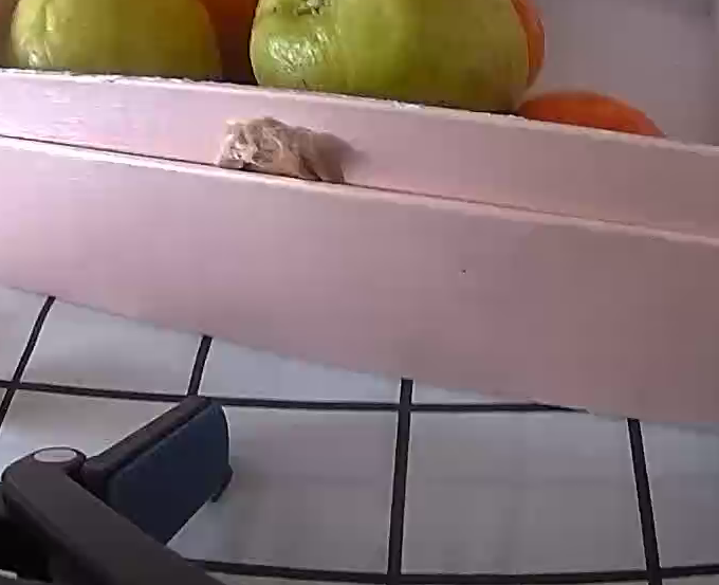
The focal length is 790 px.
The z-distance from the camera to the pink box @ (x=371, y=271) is 0.147 metres.
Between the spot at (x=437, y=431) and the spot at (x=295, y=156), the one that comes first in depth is the spot at (x=295, y=156).
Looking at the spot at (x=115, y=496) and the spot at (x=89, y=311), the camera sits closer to the spot at (x=115, y=496).
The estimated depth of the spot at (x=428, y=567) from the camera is 0.145 metres.
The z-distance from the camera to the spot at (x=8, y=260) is 0.192 metres.
